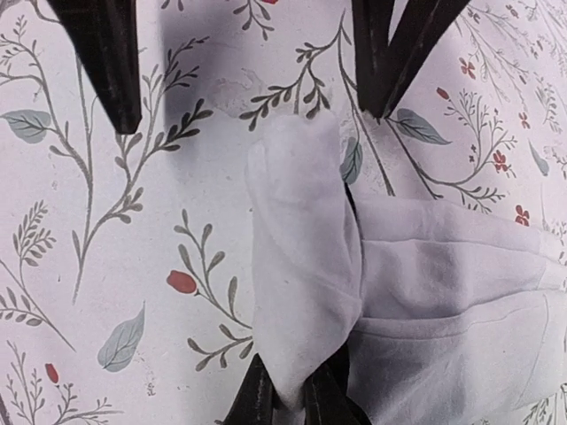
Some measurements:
1. How should the jaws travel relative to themselves to get to the white cloth located at column 447, row 292?
6 cm to the right, then 1 cm up, then 2 cm forward
